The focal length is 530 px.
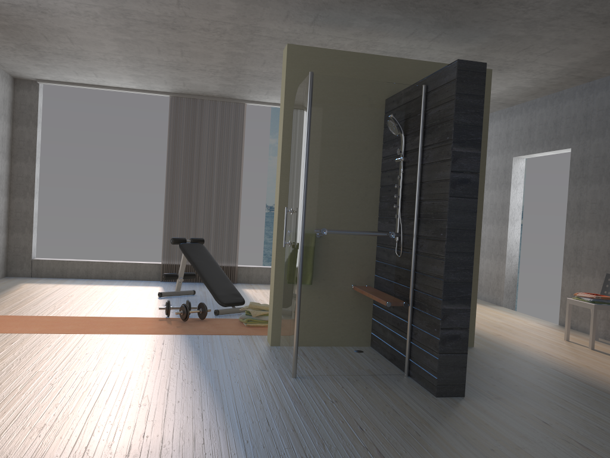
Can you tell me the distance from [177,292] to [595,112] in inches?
207

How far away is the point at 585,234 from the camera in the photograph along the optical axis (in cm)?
582

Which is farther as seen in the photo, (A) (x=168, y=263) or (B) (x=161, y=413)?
(A) (x=168, y=263)

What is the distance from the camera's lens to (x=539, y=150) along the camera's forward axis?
6.67m

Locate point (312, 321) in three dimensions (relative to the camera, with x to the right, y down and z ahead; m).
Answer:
(0.05, 0.63, 3.61)

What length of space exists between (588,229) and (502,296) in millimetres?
1811

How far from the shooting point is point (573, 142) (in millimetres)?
6080

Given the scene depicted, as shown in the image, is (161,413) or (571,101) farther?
(571,101)

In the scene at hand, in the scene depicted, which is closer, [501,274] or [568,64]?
[568,64]

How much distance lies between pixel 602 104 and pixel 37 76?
7.00 m

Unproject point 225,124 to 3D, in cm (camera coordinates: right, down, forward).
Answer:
(-119, -156, 790)

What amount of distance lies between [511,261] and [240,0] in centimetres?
510

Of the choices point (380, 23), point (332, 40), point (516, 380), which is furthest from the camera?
point (332, 40)

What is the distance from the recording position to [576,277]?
19.4 feet

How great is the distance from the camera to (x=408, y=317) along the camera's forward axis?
3.76 metres

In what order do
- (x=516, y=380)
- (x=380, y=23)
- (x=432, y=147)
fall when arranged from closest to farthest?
(x=432, y=147), (x=516, y=380), (x=380, y=23)

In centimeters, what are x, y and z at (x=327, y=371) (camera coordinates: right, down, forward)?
(16, 98, 365)

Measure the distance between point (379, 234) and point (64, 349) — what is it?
98.5 inches

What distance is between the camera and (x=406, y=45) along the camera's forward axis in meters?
4.98

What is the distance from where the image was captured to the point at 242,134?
7953 mm

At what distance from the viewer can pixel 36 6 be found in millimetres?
4543

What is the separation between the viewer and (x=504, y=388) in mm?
3644

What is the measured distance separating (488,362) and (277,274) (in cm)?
187
